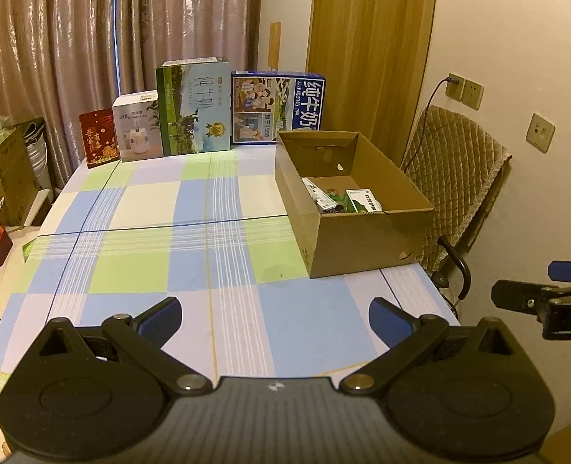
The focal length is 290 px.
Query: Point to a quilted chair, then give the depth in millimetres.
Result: (459, 178), 821mm
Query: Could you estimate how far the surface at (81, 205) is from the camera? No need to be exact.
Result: approximately 577mm
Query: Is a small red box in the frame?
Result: yep
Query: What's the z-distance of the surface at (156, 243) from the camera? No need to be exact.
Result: approximately 516mm
